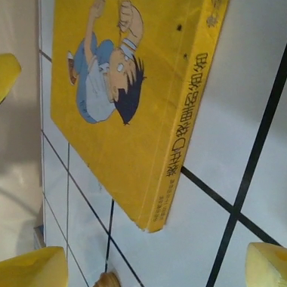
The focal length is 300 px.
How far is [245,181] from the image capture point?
0.368ft

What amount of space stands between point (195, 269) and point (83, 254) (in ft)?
0.623

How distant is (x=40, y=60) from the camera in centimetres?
35.1

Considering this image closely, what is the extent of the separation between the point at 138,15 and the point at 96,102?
0.065m

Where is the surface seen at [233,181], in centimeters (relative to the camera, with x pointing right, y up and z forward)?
(3.6, -1.5, 11.8)

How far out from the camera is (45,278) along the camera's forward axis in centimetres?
7.6

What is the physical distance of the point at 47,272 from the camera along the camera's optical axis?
0.256 ft

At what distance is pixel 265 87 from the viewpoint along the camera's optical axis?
100 millimetres

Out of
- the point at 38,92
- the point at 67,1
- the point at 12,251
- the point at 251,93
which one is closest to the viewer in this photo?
the point at 251,93

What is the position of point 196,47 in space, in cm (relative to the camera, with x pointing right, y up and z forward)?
(2.0, 3.6, 11.4)

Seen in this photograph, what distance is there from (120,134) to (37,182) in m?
0.387

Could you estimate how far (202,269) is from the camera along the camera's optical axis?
14.1 centimetres

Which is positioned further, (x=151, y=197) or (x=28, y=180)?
(x=28, y=180)

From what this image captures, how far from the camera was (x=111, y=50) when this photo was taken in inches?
6.42

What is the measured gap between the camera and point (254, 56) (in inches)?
4.03

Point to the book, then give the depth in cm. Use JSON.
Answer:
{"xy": [133, 78], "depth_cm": 14.9}

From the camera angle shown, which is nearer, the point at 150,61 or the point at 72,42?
the point at 150,61

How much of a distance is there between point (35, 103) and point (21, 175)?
12.7cm
